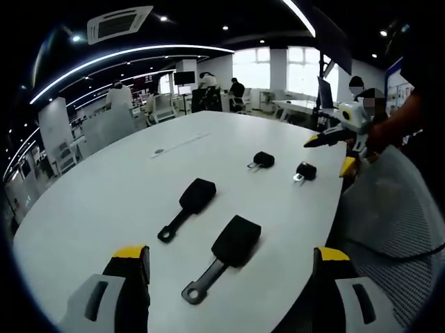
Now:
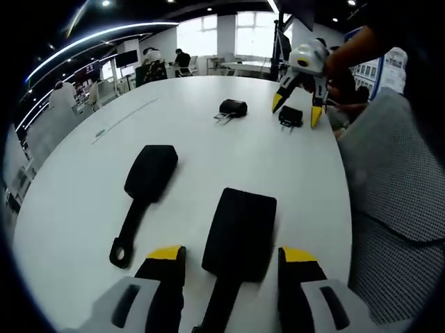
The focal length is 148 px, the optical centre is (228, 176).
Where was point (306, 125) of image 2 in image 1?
[319, 179]
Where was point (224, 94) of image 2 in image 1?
[262, 142]
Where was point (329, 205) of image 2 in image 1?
[306, 242]
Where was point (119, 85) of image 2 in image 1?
[176, 100]
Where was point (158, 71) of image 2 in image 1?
[213, 98]
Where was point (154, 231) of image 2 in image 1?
[190, 229]
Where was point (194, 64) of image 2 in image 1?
[247, 95]
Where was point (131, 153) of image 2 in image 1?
[184, 178]
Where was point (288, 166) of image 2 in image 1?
[287, 210]
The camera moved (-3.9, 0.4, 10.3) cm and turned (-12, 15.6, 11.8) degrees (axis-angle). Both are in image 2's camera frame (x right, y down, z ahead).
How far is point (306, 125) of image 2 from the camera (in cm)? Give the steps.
Match in image 1: (319, 179)
Lens distortion: too large to triangulate
Depth by eye ≈ 27.2 cm
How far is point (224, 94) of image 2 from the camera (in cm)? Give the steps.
Match in image 1: (262, 142)
Lens distortion: too large to triangulate
Depth by eye ≈ 39.5 cm
